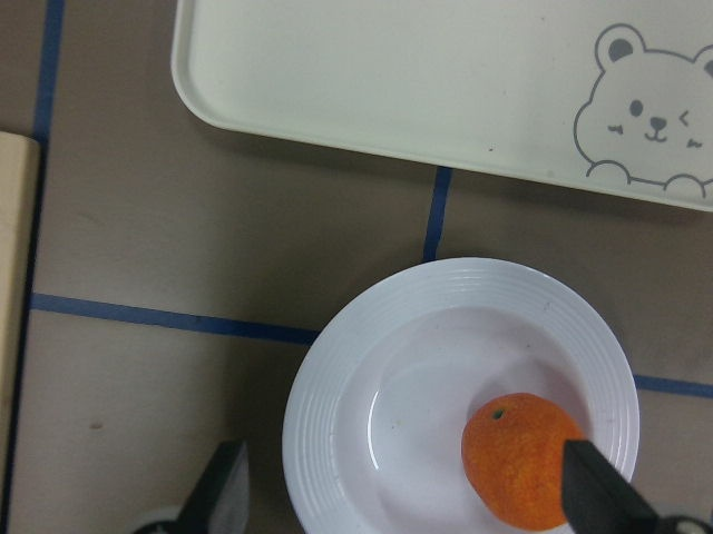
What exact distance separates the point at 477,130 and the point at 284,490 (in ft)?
0.856

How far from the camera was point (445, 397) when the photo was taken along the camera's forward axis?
1.094 feet

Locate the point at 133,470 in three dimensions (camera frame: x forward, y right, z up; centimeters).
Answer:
(32.1, -14.1, -12.5)

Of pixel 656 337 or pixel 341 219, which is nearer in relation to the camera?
pixel 341 219

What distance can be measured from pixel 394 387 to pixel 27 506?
238 millimetres

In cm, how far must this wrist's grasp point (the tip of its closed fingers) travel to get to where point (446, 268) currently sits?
15.5

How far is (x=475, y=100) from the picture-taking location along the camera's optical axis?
1.067 ft

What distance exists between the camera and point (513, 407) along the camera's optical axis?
30.7 cm

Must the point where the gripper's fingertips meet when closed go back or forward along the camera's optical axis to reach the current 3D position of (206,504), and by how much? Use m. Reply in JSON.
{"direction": "back", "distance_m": 0.046}

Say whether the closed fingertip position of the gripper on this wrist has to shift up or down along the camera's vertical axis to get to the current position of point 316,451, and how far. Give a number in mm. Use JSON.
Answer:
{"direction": "down", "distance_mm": 50}

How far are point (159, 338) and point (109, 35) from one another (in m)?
0.181

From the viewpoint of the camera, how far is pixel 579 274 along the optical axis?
13.59 inches

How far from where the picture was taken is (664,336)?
1.169 feet

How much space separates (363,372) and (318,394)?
31 mm

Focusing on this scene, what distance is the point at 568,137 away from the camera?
33.5 cm

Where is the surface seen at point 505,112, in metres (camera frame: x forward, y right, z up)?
(0.328, 0.093, 0.099)

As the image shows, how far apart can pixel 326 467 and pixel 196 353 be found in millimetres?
106

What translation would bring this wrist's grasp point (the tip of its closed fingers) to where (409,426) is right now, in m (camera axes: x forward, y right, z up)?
(0.170, 0.020, -0.044)

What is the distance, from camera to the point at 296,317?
0.325 meters

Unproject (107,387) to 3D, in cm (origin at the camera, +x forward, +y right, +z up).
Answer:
(31.5, -15.4, -7.3)

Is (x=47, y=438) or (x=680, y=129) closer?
(x=47, y=438)

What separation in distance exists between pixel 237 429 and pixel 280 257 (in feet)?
0.369

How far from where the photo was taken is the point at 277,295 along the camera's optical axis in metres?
0.322

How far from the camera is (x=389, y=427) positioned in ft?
1.074

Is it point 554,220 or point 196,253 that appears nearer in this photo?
point 196,253
